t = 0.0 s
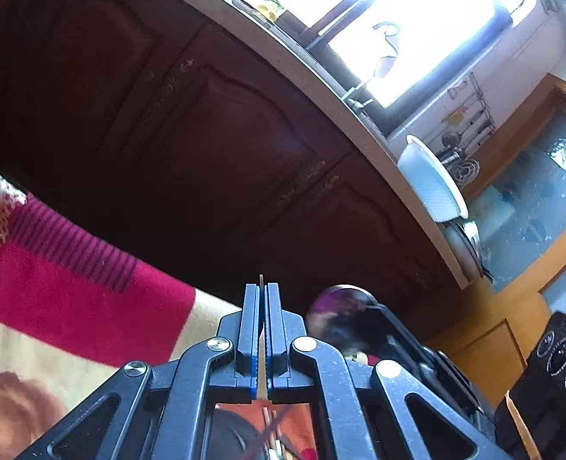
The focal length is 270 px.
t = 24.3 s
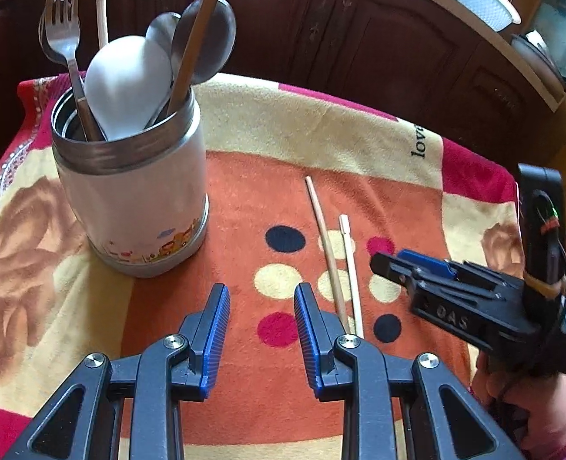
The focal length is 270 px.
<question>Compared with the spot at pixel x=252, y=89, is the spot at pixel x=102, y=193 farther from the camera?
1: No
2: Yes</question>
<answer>1</answer>
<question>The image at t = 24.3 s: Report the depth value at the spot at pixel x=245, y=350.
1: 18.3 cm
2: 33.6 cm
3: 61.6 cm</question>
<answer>1</answer>
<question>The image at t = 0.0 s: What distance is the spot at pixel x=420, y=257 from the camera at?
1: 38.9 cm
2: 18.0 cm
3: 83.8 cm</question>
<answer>3</answer>
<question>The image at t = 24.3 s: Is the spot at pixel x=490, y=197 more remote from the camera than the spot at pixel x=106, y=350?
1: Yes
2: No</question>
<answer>1</answer>
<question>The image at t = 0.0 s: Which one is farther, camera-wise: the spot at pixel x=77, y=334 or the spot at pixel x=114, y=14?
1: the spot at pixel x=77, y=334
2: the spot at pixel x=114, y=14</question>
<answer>2</answer>
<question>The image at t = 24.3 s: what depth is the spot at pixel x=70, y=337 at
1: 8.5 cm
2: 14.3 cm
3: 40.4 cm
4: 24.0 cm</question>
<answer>2</answer>
